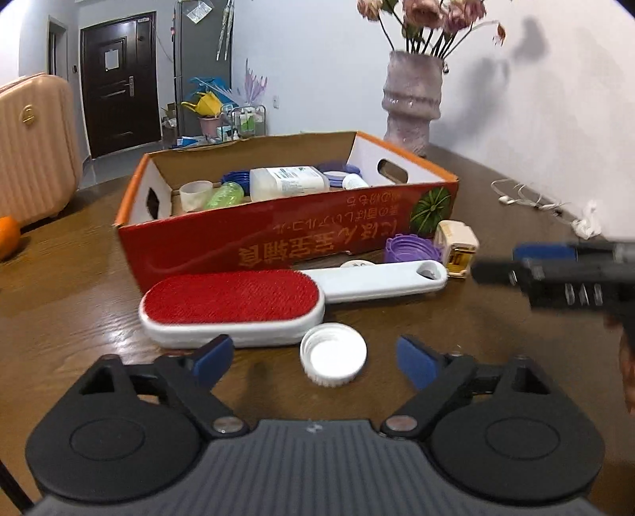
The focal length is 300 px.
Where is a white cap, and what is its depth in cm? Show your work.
Location: (333, 354)
Edge pixels: (299, 355), (367, 355)
Span in pixels = 367 - 299 = 68 px
Actual span ≈ 4.1 cm
Depth = focal length * actual span / span in pixels = 300 * 4.1 / 68 = 18.1 cm
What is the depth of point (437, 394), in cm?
6.9
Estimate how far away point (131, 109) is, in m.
3.328
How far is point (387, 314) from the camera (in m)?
0.225
